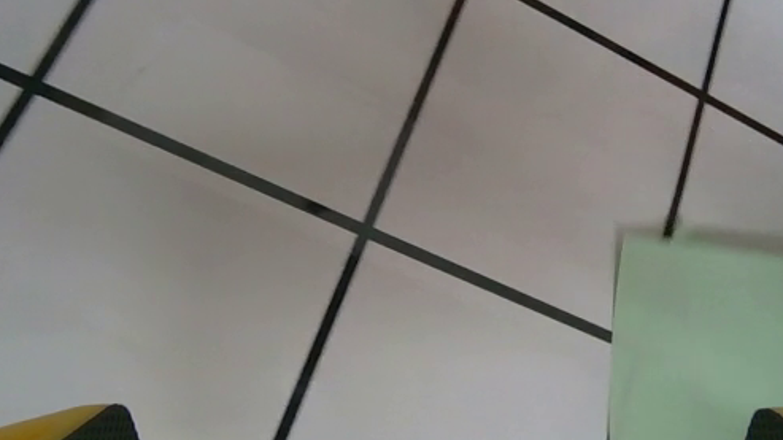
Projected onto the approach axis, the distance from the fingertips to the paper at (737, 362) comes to 4.1 in.
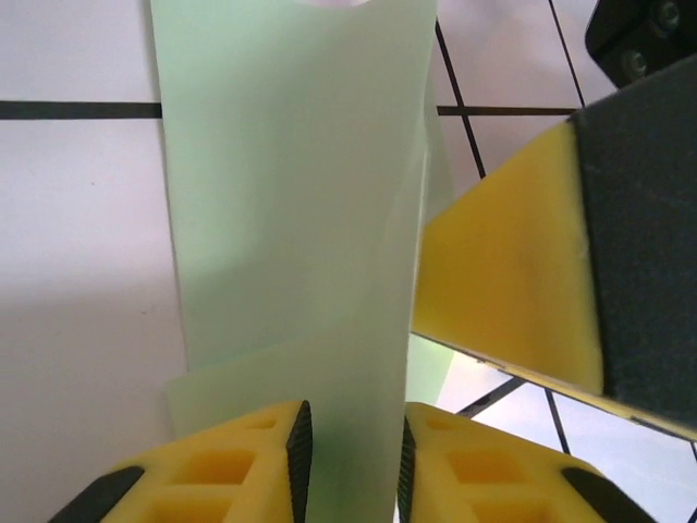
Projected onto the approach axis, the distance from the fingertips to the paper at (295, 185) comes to 1.7 in.
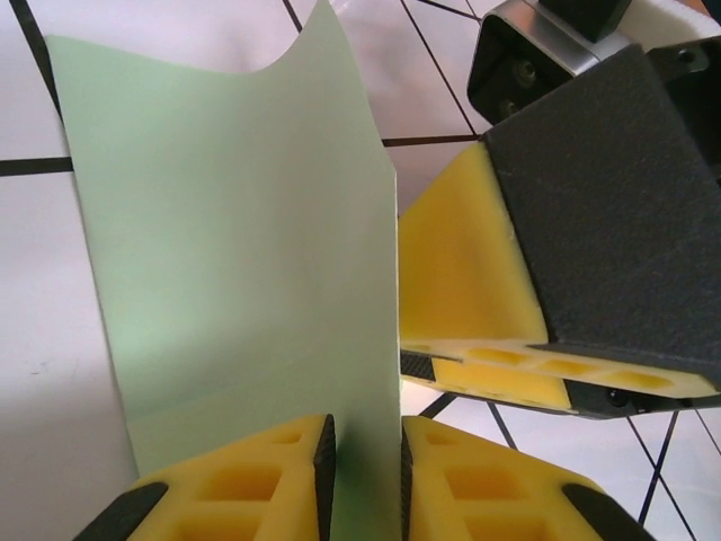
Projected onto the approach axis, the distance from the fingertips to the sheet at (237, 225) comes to 2.0 in.
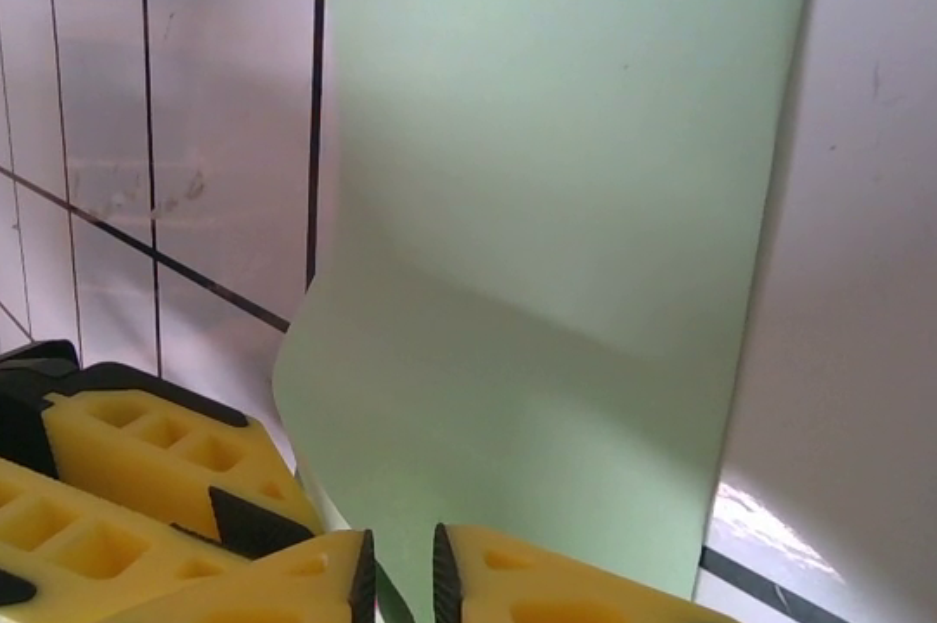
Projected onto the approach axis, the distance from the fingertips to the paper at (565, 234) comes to 1.6 in.
